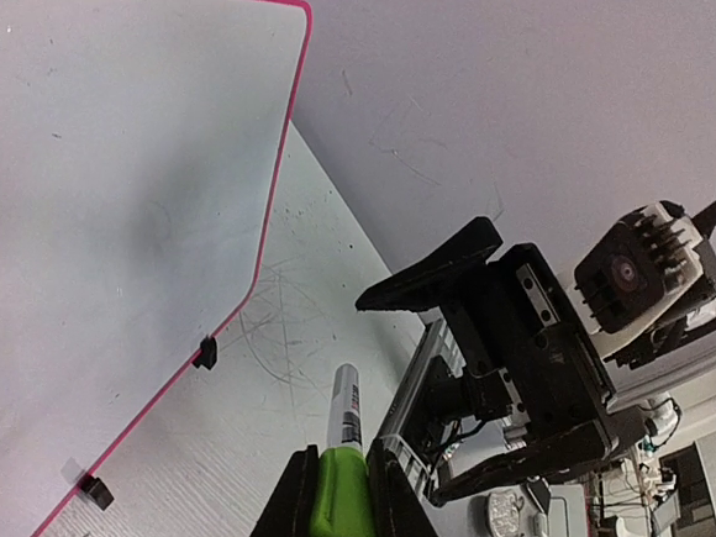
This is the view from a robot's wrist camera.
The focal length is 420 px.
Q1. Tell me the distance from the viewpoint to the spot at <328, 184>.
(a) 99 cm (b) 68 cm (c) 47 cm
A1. (b) 68 cm

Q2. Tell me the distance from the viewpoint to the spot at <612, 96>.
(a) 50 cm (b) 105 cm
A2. (a) 50 cm

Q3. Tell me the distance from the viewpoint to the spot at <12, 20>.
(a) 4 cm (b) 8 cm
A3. (b) 8 cm

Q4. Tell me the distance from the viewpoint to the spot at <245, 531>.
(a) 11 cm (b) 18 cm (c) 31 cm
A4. (c) 31 cm

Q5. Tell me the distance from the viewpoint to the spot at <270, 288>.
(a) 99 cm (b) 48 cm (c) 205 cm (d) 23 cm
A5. (b) 48 cm

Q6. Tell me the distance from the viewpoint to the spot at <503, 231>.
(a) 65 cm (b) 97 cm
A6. (a) 65 cm

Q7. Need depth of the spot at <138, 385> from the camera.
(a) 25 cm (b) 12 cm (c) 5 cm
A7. (a) 25 cm

